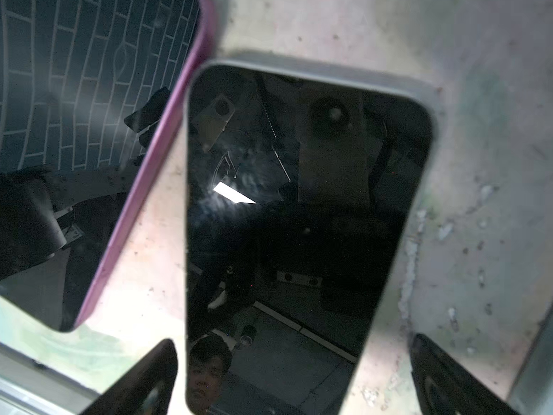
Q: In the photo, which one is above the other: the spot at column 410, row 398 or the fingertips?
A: In the photo, the fingertips are above the spot at column 410, row 398.
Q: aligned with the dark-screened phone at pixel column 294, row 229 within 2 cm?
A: no
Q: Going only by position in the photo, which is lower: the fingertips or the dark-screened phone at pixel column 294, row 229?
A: In the photo, the fingertips appear lower than the dark-screened phone at pixel column 294, row 229.
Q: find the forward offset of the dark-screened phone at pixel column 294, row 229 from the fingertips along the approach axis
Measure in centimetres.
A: Estimated 1.2 cm.
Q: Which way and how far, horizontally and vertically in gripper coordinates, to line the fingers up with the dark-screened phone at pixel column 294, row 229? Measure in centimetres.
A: Move the gripper 0.3 cm right and 4.4 cm up.
